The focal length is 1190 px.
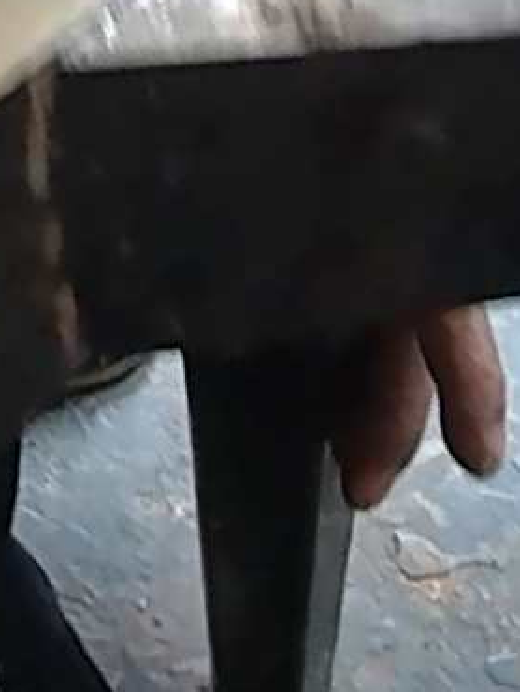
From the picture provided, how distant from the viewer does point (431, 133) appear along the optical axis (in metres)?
0.178

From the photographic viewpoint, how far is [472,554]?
60.3 centimetres

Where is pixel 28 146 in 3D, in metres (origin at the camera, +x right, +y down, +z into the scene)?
(-0.032, -0.028, 0.168)

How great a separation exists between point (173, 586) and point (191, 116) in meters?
0.445

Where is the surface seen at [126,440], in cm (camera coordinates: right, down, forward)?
(-7.2, 5.1, 64.6)

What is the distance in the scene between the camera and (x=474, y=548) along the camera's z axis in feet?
1.985

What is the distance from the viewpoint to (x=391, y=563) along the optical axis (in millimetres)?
598

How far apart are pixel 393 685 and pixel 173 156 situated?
1.409ft

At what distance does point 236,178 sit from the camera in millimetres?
182

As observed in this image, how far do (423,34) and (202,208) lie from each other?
0.042 metres

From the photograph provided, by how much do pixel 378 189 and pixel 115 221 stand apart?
4.1cm

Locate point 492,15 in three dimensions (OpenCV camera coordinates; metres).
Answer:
(0.034, -0.049, 0.177)

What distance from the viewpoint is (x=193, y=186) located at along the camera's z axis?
0.183 metres

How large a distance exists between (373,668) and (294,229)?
0.409 m

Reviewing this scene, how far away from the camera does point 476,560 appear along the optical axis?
0.601m

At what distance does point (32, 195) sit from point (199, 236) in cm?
2.9

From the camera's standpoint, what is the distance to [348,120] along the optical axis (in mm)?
175

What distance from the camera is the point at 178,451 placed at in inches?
25.38
